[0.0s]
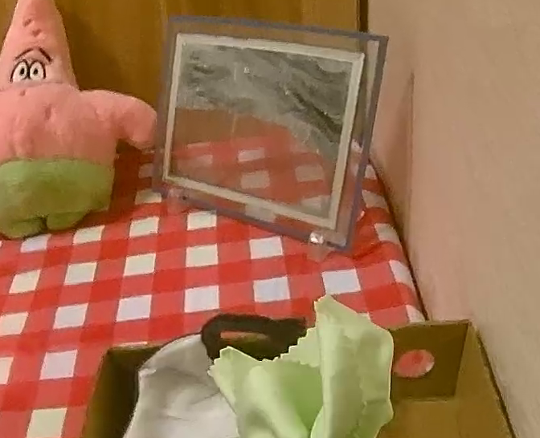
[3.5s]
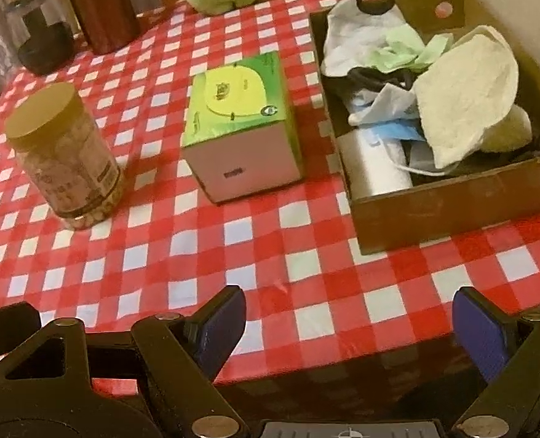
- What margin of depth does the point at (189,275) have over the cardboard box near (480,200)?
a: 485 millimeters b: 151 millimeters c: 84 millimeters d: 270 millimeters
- c: 84 millimeters
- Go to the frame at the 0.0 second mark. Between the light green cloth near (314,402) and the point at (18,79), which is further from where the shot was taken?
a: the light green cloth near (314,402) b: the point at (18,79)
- b: the point at (18,79)
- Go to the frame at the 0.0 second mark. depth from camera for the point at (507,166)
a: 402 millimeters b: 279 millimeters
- b: 279 millimeters
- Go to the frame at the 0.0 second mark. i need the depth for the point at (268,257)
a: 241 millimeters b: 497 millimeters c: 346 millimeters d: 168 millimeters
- b: 497 millimeters
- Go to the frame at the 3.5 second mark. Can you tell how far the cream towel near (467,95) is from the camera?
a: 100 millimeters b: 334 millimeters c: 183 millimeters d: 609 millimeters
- b: 334 millimeters
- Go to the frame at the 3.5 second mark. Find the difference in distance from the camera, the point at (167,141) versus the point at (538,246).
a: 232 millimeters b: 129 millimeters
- a: 232 millimeters
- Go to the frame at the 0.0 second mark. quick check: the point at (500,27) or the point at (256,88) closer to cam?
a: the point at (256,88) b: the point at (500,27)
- b: the point at (500,27)
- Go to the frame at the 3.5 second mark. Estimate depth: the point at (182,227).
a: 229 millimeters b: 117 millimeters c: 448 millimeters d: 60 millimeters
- c: 448 millimeters
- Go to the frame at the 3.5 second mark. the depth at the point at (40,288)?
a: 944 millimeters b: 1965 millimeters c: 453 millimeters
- c: 453 millimeters
